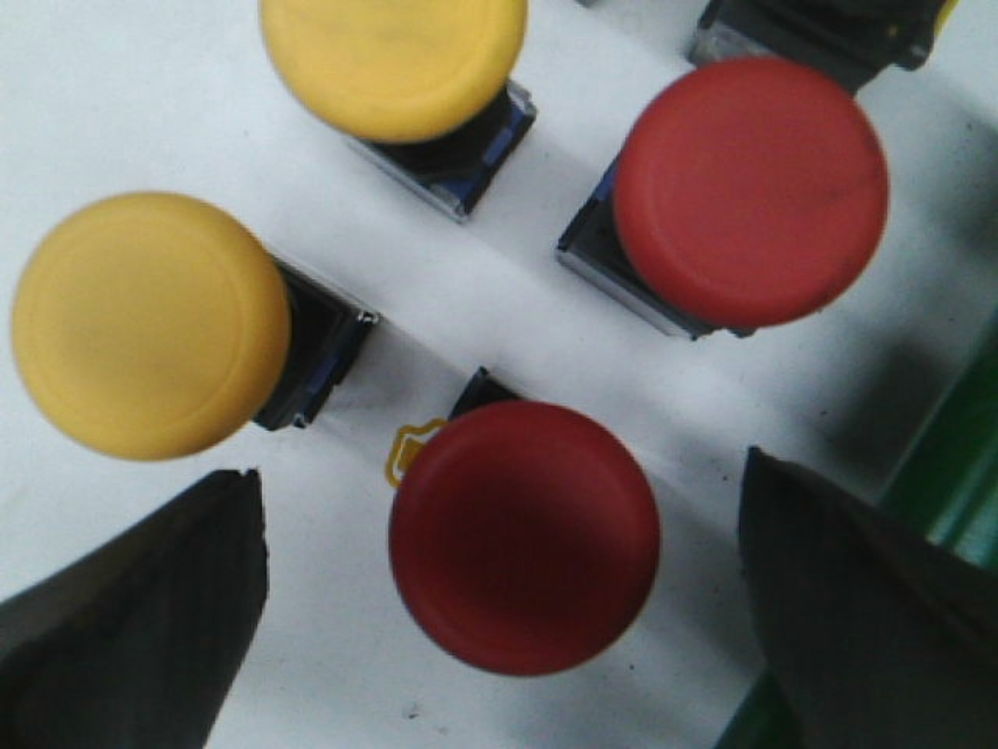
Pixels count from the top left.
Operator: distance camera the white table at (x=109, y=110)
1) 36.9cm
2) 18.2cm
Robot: 2
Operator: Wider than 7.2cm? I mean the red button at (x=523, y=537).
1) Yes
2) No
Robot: 2
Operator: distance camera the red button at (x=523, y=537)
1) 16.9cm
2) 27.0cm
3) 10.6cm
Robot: 3
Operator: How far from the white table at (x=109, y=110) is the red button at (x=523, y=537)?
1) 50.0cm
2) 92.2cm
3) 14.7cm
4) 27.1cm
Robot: 3
